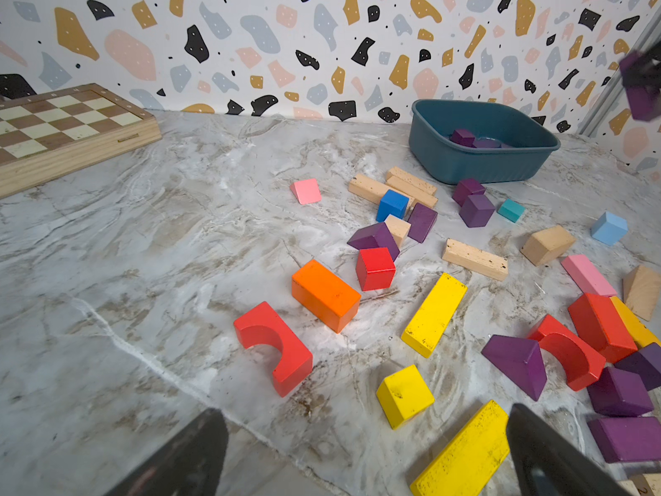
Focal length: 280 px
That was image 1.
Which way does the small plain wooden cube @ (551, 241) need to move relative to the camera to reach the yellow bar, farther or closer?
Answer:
closer
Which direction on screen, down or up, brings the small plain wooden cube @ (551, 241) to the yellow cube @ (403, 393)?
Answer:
down
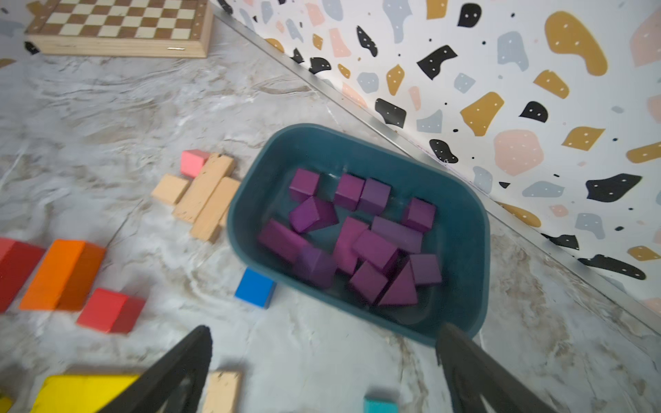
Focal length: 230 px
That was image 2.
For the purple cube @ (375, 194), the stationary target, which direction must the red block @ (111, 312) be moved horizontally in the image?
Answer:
right
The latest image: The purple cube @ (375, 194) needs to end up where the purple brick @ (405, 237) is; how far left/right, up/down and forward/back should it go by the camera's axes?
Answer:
right: 3cm, down: 5cm, back: 0cm
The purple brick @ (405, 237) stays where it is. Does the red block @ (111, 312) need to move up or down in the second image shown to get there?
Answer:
up
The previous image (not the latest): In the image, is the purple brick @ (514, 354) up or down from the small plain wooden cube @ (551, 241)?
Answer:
down
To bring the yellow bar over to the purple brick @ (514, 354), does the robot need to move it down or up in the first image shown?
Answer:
up
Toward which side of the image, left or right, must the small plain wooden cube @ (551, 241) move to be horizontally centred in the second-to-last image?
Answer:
left
